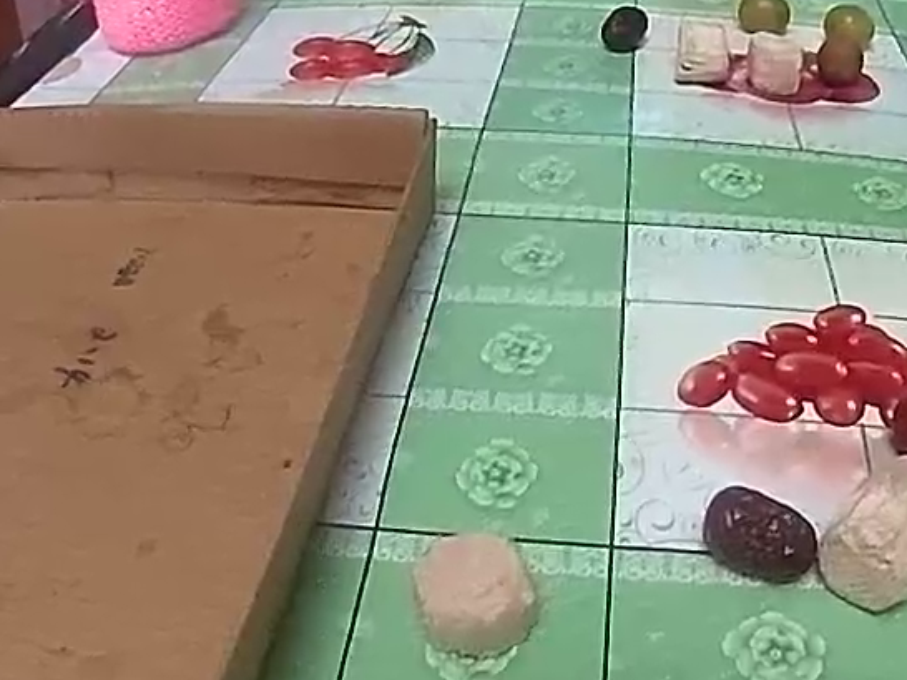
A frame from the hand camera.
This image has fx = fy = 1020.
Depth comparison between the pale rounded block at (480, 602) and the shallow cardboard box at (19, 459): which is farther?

The shallow cardboard box

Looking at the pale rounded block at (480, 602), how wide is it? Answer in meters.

Roughly 0.026 m

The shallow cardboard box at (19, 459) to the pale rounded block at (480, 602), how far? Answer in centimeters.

Roughly 14.2 cm

